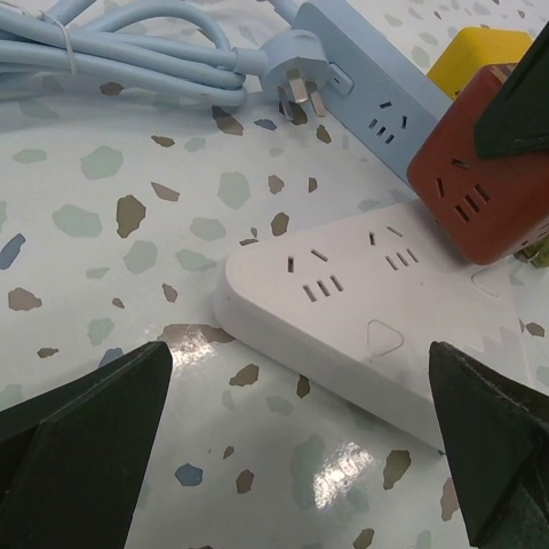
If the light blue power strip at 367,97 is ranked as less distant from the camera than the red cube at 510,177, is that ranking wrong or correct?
Wrong
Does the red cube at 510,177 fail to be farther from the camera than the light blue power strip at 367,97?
Yes
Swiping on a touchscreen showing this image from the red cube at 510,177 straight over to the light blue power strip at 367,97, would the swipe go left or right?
Left
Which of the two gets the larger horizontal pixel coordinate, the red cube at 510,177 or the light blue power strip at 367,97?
The red cube
